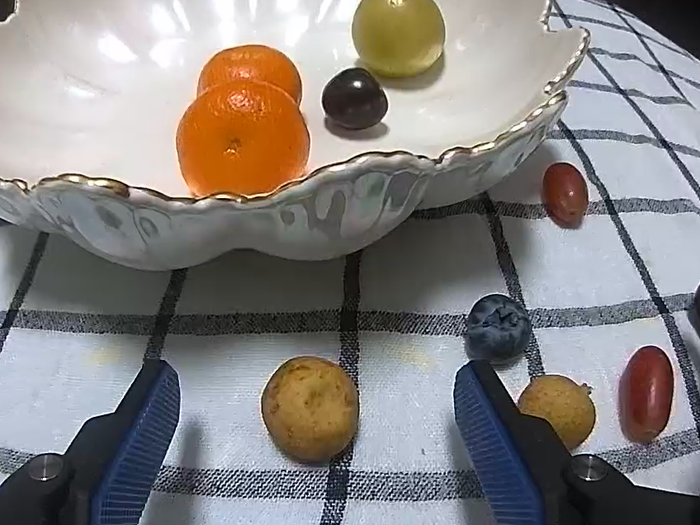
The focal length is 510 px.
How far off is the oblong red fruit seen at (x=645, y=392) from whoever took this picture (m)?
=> 0.121m
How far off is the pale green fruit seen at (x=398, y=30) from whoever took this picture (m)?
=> 0.222m
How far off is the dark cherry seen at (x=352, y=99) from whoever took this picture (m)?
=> 0.203m
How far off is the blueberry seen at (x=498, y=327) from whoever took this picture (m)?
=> 0.142m
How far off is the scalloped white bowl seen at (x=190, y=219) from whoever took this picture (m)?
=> 0.112m
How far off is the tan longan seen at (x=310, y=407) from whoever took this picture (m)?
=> 0.119m
